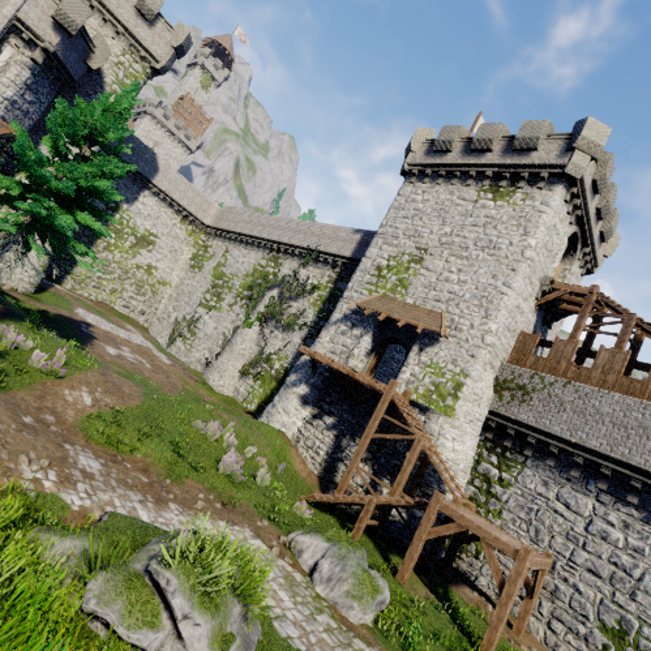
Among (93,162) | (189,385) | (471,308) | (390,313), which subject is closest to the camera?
(93,162)

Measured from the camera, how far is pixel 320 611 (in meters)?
10.9

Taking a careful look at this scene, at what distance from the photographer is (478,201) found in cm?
2455

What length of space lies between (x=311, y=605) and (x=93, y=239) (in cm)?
3786

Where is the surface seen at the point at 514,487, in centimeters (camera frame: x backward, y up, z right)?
(-1997, -716, 840)

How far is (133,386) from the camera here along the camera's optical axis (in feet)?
56.7

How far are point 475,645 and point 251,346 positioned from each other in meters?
24.2

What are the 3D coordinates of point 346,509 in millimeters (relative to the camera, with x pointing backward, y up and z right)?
(-19479, -8156, 854)

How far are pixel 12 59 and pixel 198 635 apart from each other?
29737 millimetres

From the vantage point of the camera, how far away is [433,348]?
22321 mm

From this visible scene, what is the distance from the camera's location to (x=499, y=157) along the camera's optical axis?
80.1ft

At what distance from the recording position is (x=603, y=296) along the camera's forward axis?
71.9 ft

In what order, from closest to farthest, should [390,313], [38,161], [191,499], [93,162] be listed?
[191,499] < [38,161] < [93,162] < [390,313]

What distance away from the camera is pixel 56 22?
22.2 m

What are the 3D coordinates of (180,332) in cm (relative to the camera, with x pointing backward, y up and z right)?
(-4015, -53, -1428)

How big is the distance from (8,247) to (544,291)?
2536 centimetres

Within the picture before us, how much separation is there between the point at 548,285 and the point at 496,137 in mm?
9161

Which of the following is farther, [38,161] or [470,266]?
[470,266]

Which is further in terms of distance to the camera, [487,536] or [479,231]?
[479,231]

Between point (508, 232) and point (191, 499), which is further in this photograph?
point (508, 232)

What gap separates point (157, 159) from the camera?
39521 millimetres

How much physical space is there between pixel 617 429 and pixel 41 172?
24.0m

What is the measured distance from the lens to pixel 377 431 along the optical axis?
22028 mm
